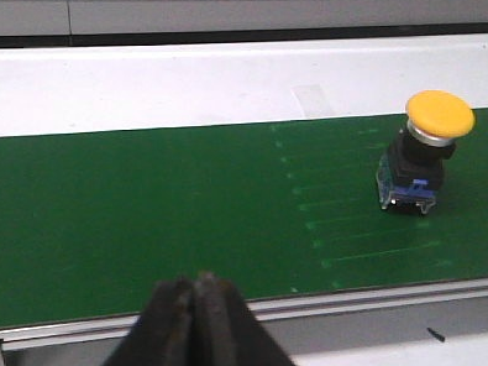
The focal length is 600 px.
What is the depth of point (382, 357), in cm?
39.8
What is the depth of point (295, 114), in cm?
56.0
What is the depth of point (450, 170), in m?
0.422
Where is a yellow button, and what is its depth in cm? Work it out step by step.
Location: (442, 115)
Opposite edges: (408, 114), (473, 114)
Apparent size = 473 − 408 = 65 px
True size ≈ 3.6 cm
Distance from the camera = focal length × true size ÷ apparent size = 600 × 3.6 ÷ 65 = 33.2 cm
